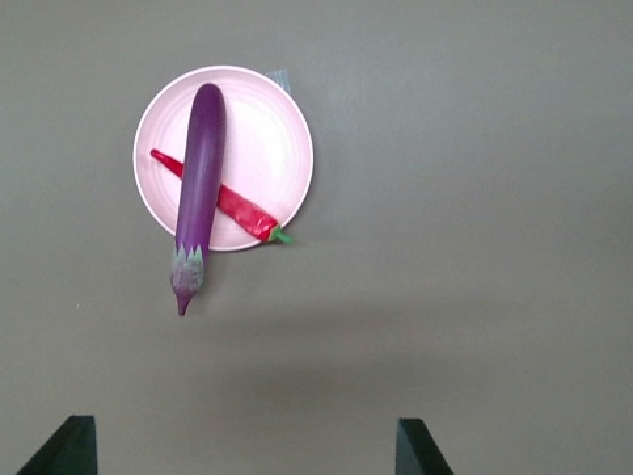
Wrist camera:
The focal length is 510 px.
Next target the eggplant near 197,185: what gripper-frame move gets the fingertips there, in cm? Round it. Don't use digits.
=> eight centimetres to the left / eight centimetres up / thirty-six centimetres forward
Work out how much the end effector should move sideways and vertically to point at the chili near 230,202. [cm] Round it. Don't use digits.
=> five centimetres to the left / six centimetres up
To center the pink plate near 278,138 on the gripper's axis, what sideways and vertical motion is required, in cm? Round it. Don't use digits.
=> one centimetre to the right / thirteen centimetres up
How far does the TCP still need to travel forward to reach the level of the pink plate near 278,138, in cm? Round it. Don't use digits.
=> forty-one centimetres
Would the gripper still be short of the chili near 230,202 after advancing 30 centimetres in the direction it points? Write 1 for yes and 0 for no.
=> 1
